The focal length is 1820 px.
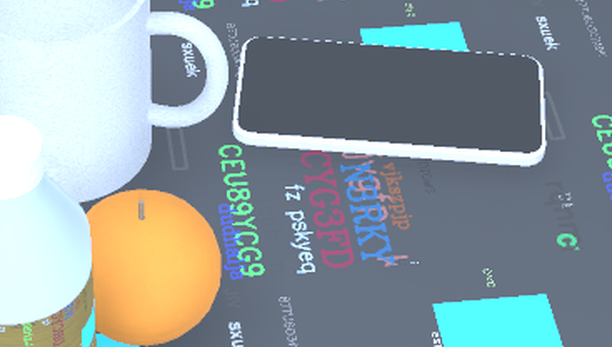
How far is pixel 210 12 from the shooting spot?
94.4 cm

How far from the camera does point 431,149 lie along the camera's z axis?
2.864 feet

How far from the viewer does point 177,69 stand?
0.914 meters

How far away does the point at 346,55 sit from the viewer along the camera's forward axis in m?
0.914

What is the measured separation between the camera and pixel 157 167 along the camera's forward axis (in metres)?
0.866

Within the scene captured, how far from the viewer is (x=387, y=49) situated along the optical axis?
0.919 meters
